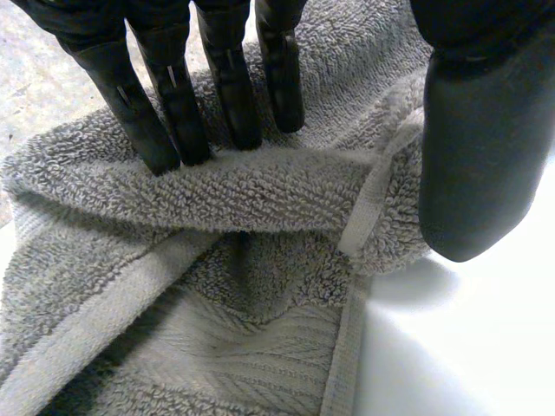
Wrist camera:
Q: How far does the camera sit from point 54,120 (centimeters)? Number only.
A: 53.2
